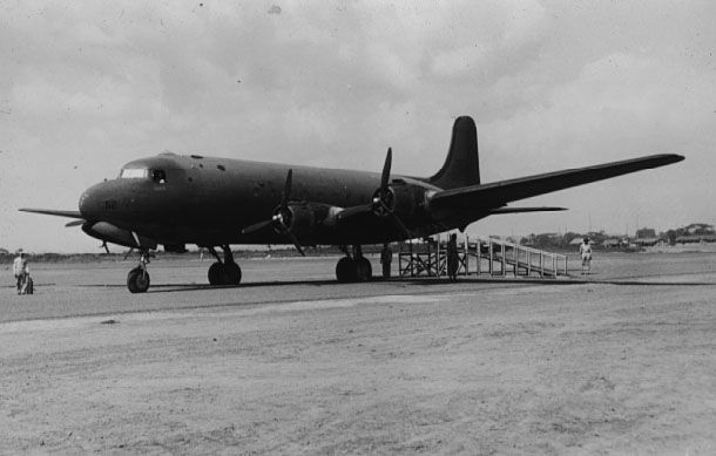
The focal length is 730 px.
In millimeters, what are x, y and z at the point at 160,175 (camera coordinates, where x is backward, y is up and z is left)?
(-21469, 1552, 5810)

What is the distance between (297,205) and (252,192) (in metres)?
1.49

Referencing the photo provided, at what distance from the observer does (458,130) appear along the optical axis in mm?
31297

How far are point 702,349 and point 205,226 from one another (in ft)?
53.8

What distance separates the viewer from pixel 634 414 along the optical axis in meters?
5.74

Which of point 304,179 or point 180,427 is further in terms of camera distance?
point 304,179

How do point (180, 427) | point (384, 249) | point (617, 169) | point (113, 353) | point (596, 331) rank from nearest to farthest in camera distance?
point (180, 427) < point (113, 353) < point (596, 331) < point (617, 169) < point (384, 249)

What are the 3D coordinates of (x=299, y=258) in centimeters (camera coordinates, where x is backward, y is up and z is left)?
(-7650, -319, 608)

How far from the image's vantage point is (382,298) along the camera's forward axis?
1809 cm

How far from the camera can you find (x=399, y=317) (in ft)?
43.7

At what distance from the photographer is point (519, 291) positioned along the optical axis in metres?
20.1

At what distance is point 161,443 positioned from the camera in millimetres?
5043

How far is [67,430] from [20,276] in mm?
19268

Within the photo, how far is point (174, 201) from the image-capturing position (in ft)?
70.6

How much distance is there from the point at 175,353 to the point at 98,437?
3.87 metres

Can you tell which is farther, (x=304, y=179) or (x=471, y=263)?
(x=471, y=263)

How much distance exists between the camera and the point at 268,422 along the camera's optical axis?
18.3 feet

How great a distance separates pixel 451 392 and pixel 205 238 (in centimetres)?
1731

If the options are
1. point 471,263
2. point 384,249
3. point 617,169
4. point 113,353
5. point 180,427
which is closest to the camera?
point 180,427

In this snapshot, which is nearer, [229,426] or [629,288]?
[229,426]

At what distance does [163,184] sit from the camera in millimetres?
21406

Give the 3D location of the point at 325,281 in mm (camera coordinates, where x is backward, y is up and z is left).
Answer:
(-27141, -2005, 1199)

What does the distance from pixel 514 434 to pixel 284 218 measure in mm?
18468
